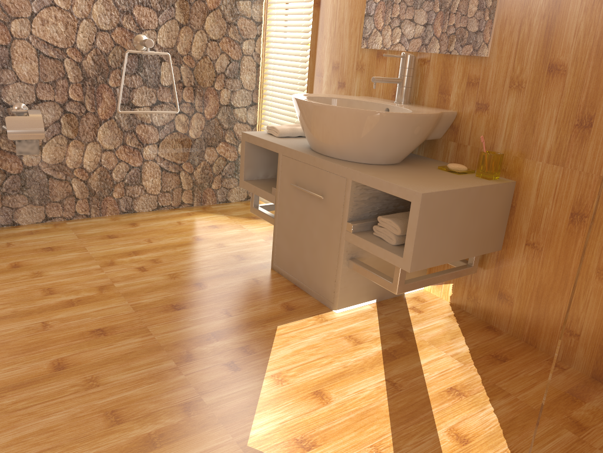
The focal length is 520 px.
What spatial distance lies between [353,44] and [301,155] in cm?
75

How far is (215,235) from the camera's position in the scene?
9.00ft

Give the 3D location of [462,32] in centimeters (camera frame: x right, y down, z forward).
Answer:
(61, -74, 198)

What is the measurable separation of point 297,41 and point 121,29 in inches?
36.0

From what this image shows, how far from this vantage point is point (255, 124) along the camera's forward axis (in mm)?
3230

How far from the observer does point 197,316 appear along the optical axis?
1.92 metres

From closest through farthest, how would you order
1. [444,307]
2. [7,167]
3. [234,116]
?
1. [444,307]
2. [7,167]
3. [234,116]

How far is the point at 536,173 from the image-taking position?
1817mm

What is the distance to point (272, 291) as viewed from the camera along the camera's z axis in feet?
7.12

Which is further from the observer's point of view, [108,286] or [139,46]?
[139,46]

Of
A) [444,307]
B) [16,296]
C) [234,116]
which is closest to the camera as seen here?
[16,296]

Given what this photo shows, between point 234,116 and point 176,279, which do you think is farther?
point 234,116

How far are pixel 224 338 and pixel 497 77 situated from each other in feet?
4.42

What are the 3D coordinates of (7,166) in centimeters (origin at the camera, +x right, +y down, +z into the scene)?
(-142, -29, 251)

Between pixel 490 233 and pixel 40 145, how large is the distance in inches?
83.7

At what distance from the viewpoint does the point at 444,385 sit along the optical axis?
164 cm

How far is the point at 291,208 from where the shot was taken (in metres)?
2.20

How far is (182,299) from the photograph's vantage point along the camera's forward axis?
2.04m

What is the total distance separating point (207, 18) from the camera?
2.86 m

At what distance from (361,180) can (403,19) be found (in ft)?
2.78

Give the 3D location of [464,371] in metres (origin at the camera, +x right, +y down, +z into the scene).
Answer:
(0.54, 0.48, 1.72)

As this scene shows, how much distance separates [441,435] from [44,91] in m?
2.29
